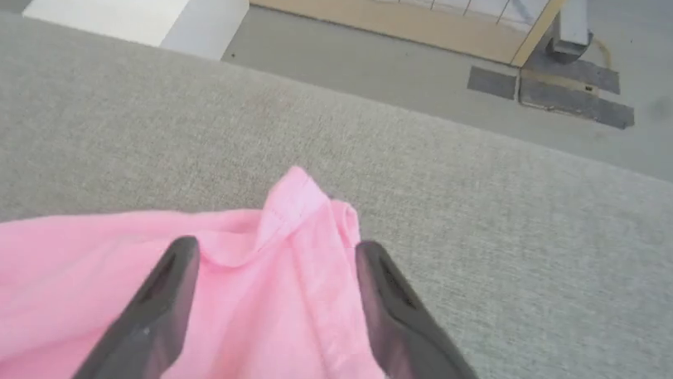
Prompt: So how much further back is the point at 376,63 than the point at 155,356, then? Answer in cm.
Response: 64.8 centimeters

Prompt: What is the depth value of the point at 498,119? Answer in cm.
Response: 69.0 centimeters

Prompt: Range to the point at 166,105? Answer in cm.
Response: 19.5 centimeters

Prompt: How far from the camera would you say the point at 282,221 is? Answer in cm.
Response: 15.1 centimeters

Prompt: Farther one, the point at 444,91 or the point at 621,224?
Response: The point at 444,91

Prompt: Work out how far the point at 282,221 is from the point at 498,119. Answer in cm.
Response: 61.3 centimeters

